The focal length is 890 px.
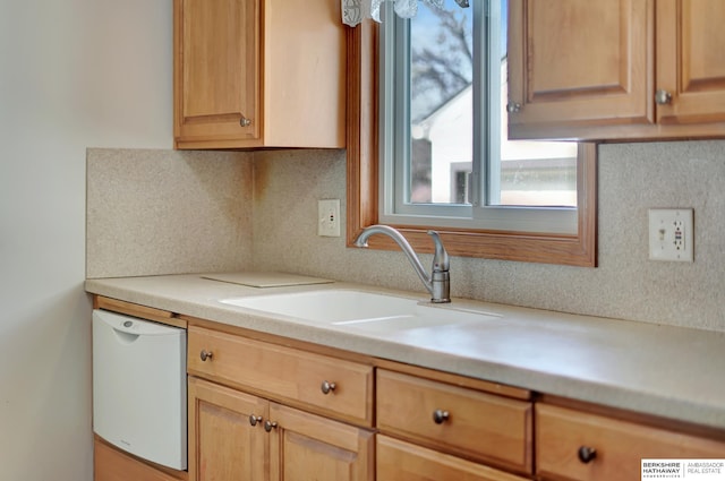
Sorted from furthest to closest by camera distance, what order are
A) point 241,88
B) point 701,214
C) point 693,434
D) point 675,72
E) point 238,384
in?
1. point 241,88
2. point 238,384
3. point 701,214
4. point 675,72
5. point 693,434

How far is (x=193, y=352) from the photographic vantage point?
2408 mm

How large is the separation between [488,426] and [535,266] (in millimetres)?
744

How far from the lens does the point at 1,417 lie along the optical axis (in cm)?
276

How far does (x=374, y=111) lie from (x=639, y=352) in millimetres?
1364

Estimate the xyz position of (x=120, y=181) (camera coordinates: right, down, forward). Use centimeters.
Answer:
(-79, -19, 294)

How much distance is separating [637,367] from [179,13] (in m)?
2.02

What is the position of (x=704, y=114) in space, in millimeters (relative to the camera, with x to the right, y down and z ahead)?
(600, -221, 1571)

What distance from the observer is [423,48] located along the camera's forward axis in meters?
2.73

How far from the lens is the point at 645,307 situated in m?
2.03

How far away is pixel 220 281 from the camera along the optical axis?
2.87m

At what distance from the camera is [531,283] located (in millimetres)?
2279

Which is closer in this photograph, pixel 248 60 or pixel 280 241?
pixel 248 60

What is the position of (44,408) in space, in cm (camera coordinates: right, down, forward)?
(-101, 53, 284)

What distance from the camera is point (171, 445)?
248 cm

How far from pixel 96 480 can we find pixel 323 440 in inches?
49.9

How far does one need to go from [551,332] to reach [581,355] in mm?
265

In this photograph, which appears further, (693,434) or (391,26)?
(391,26)

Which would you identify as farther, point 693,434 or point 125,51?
point 125,51

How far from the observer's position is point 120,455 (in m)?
2.77

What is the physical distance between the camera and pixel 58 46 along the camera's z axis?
110 inches

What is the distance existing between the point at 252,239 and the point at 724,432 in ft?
7.23

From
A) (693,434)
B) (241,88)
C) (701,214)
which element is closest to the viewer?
(693,434)
